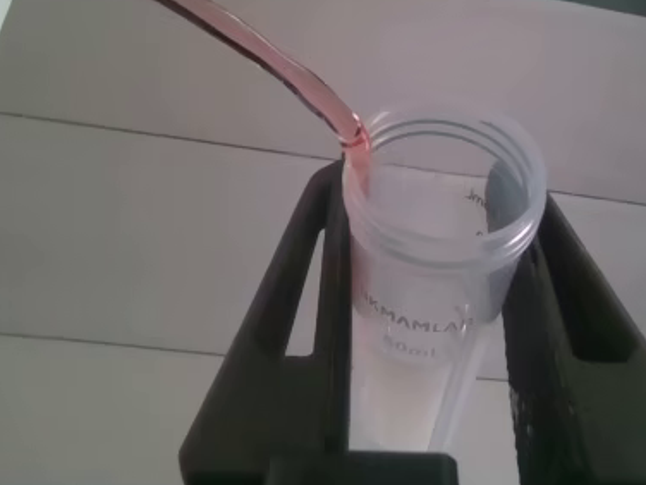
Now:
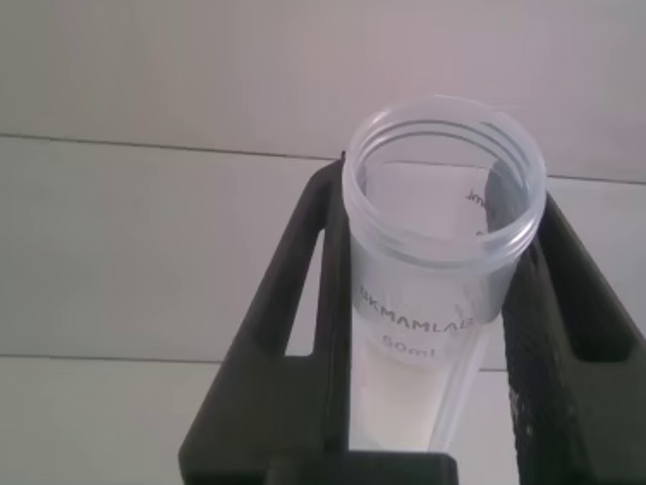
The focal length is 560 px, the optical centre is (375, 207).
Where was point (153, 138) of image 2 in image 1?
[159, 128]
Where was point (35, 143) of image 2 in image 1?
[42, 125]
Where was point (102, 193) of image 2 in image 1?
[105, 179]
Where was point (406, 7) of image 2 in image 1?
[417, 16]
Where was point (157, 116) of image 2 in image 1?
[164, 106]
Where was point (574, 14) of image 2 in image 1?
[581, 34]
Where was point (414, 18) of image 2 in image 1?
[424, 27]
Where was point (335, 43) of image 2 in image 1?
[345, 47]
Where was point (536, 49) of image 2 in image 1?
[542, 65]
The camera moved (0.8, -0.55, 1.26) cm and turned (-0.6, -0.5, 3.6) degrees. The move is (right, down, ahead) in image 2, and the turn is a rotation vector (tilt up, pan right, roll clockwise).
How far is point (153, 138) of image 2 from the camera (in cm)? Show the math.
Match in image 1: (159, 128)
Lens distortion: small
Corrected for the turn = (159, 128) rotated by (0.6, 0.5, -3.6) degrees = (160, 136)
Shift in x = 160 - 153 = 7 px, too small to triangulate
Depth by eye ≈ 104.8 cm
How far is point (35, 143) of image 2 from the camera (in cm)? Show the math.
Match in image 1: (42, 125)
Lens distortion: small
Corrected for the turn = (42, 125) rotated by (0.6, 0.5, -3.6) degrees = (43, 140)
Shift in x = 43 - 35 = 8 px, too small to triangulate
Depth by eye ≈ 101.6 cm
